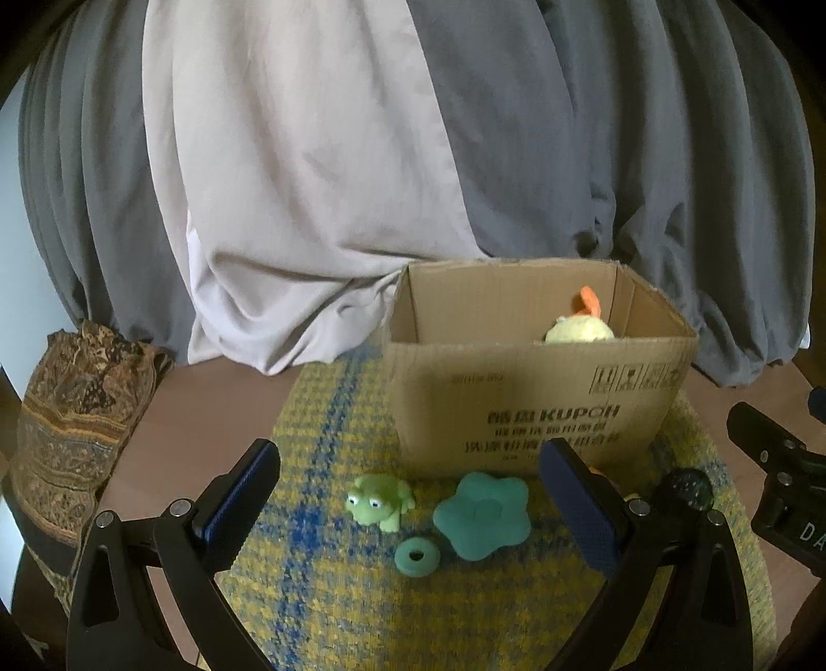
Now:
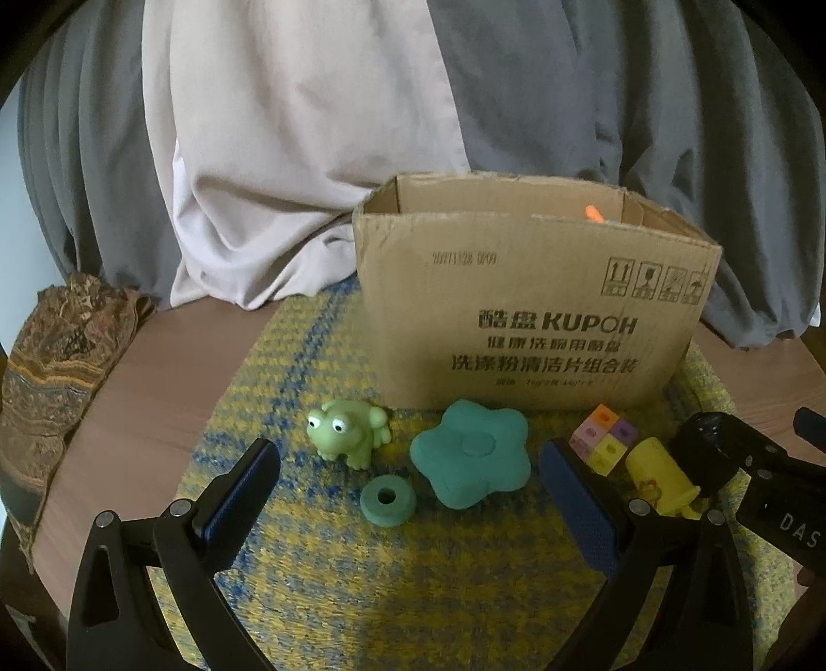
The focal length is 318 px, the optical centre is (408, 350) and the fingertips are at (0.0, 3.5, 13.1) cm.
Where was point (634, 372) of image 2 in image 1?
[618, 441]
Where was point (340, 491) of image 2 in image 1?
[376, 550]
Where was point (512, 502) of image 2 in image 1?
[516, 553]
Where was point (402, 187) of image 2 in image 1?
[414, 277]
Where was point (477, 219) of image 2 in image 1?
[488, 350]
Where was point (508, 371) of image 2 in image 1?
[512, 450]
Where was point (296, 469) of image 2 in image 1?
[336, 533]
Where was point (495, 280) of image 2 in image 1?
[501, 391]
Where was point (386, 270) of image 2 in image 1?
[412, 388]
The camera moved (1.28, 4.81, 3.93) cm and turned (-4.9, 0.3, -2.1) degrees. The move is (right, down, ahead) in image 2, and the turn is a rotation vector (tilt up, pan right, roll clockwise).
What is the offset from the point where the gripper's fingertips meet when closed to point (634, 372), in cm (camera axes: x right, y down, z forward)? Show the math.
Same point in image 1: (618, 441)
Lens distortion: too large to triangulate
Depth by eye ≈ 18.3 cm
Right of the camera ≈ 16.0 cm
Down from the camera ≈ 1.5 cm
Offset = (right, down, depth) - fingertips = (16.0, 1.5, 18.3) - (0.0, 3.5, 13.1) = (16.0, -2.0, 5.2) cm
If I closed now, would that point be between the fingertips? no
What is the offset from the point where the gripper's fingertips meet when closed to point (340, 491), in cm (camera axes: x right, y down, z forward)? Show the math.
Same point in image 1: (376, 550)
Lens distortion: large, but it has little effect on this depth
With the camera's turn undone = (376, 550) rotated by (4.9, -0.3, 2.1) degrees = (369, 513)
Parallax in x = 369 - 340 = 29 px
Pixels from centre = 369 - 408 = -39 px
Depth = (focal length × move right - pixels from centre × move ahead) / parallax = (318 × 1.28 - (-39) × 3.93) / 29 = (407.04 - (-153.27)) / 29 = 560.31 / 29 = 19.3 cm
Right of the camera ≈ -4.5 cm
Down from the camera ≈ 9.4 cm
Offset = (right, down, depth) - fingertips = (-4.5, 9.4, 19.3) - (0.0, 3.5, 13.1) = (-4.5, 5.9, 6.2) cm
If I closed now, would that point be between the fingertips? no
